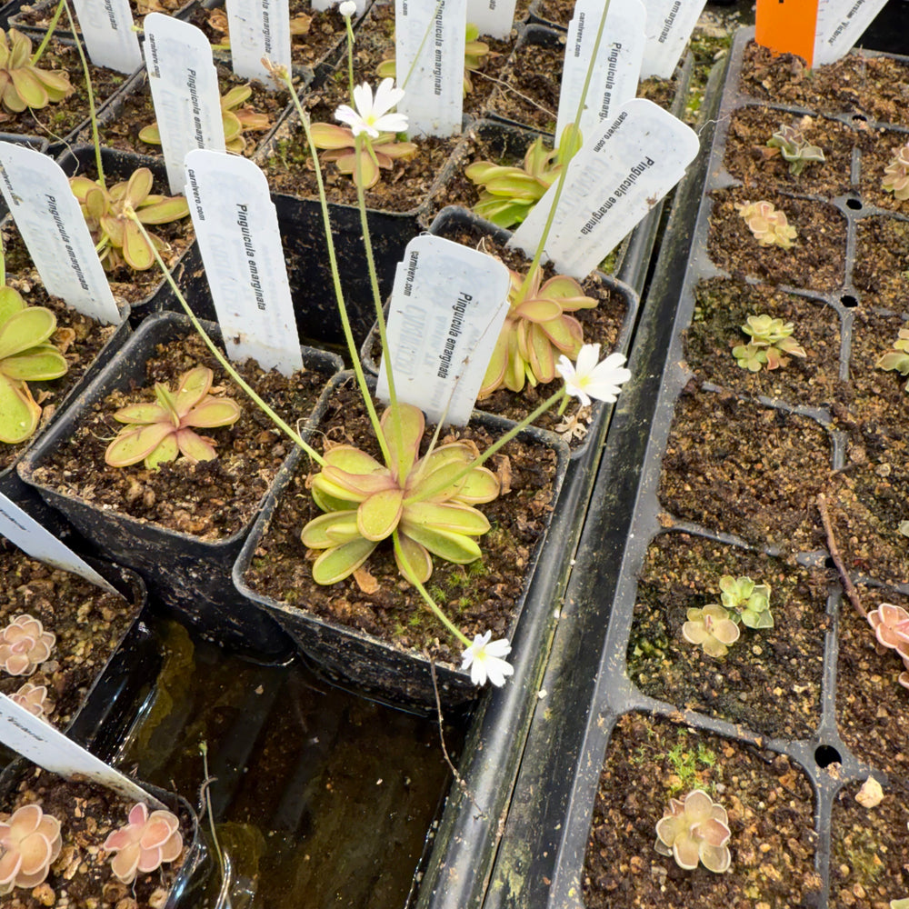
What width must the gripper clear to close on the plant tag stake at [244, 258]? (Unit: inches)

about 0.7 inches

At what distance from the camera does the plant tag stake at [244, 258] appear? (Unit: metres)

about 0.262 metres

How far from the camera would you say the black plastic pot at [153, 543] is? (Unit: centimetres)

about 27.1 centimetres

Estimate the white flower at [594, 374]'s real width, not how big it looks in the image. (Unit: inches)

about 0.6 inches

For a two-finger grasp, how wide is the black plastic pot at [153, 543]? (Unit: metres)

about 0.072 metres

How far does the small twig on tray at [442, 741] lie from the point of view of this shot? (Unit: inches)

about 10.0 inches

